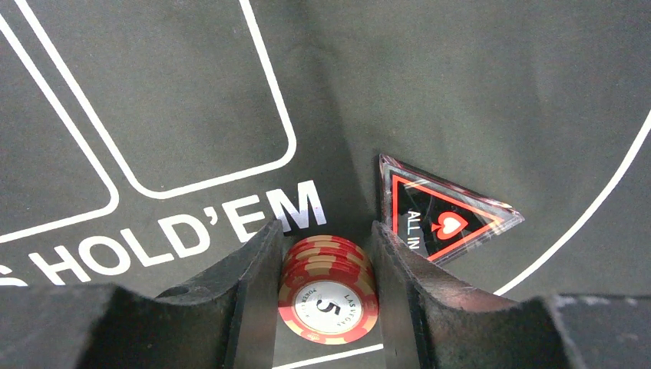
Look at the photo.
[request] How far away along the pointing direction is the red-and-black triangular marker at <444, 218> from the gripper fingertips?
[reply] 12 mm
[request] How far should the hand move laterally to line up with the red-and-black triangular marker at <444, 218>?
[reply] Right: 53 mm
